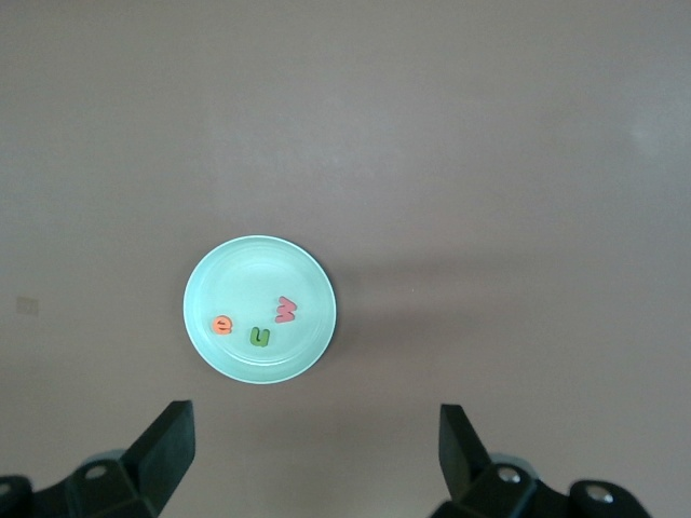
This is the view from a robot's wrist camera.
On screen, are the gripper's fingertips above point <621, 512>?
yes
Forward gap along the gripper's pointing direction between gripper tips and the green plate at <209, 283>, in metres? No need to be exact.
about 0.40 metres
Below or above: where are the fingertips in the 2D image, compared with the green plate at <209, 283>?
below
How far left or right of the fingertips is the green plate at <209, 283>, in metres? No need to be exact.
left: 0.17 metres
